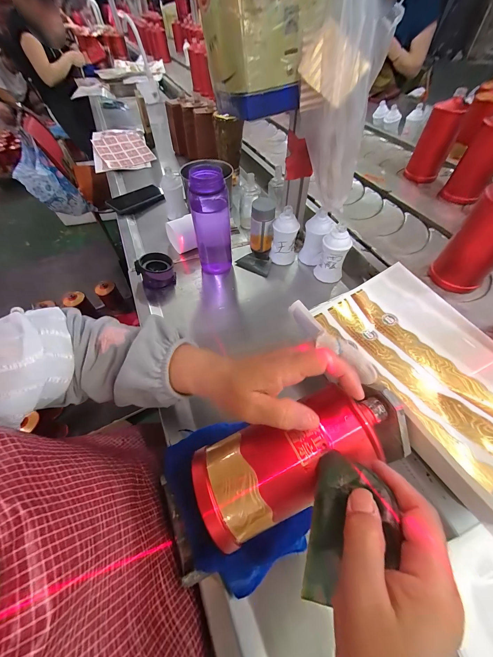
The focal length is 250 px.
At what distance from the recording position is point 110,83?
1566 mm

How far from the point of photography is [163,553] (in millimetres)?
265

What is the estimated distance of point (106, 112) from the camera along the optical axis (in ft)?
4.33

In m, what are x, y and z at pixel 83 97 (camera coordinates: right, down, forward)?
(-0.985, -1.397, 1.504)

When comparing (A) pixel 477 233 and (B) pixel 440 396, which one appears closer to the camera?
(B) pixel 440 396

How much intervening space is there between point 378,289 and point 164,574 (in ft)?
1.58

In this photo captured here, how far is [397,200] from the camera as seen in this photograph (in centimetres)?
66.3

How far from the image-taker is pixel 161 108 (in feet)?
4.57

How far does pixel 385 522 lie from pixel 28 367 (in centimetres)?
31.7

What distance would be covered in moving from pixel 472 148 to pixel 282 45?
1.904ft

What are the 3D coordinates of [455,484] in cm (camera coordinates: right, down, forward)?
(20.0, 14.9, 23.8)

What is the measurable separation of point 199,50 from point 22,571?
2.01 metres

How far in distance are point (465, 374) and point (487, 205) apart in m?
0.26

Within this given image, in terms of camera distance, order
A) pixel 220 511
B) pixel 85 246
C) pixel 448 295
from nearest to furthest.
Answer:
pixel 220 511 → pixel 448 295 → pixel 85 246

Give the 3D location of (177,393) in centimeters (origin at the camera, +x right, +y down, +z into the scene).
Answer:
(-7.3, 6.9, 26.5)

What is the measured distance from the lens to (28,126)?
4.067 ft

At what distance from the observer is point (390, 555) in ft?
0.51

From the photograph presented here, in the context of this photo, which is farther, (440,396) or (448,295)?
(448,295)

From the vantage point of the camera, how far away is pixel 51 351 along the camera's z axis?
0.26 metres

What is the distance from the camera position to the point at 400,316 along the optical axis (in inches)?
16.17

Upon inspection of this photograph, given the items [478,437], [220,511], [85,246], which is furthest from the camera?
[85,246]

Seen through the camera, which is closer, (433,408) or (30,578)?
(30,578)

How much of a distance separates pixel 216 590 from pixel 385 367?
472mm
